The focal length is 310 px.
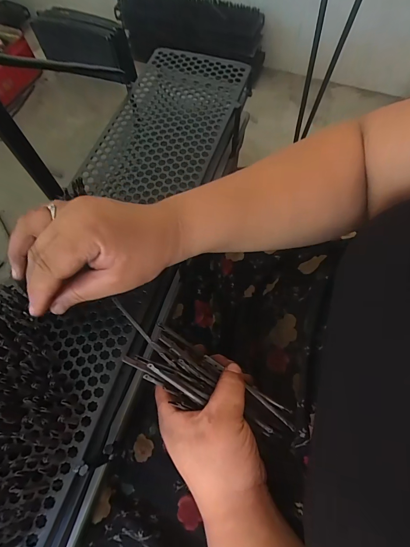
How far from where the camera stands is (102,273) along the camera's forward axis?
0.765 feet

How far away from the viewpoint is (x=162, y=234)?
0.811 ft

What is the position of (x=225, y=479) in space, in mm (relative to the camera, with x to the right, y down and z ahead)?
(14, 145, 213)

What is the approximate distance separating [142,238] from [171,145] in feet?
0.64

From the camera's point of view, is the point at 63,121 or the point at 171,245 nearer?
the point at 171,245

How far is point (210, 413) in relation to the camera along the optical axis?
9.10 inches

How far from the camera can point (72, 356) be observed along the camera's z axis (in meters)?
0.28

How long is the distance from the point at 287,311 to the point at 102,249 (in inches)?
8.34

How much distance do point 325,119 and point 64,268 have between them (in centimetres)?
141.4

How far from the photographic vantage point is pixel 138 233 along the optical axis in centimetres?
23.0

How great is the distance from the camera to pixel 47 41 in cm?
52.7

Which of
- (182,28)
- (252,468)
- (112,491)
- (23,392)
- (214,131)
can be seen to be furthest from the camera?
(182,28)

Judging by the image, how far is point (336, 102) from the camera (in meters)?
1.34

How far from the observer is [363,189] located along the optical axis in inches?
11.38

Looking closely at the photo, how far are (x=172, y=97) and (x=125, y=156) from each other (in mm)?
115

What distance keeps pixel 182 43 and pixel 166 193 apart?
120.6cm

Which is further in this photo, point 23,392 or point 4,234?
point 4,234

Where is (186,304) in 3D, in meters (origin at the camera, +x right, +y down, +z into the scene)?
(-0.027, 0.045, 0.452)

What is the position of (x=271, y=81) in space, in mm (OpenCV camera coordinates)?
(269, -782, 1298)

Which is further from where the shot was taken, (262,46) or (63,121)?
(262,46)

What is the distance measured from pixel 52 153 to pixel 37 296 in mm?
350

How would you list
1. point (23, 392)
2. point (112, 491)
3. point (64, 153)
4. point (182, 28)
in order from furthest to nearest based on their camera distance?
point (182, 28) → point (64, 153) → point (112, 491) → point (23, 392)

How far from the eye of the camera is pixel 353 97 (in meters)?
1.33
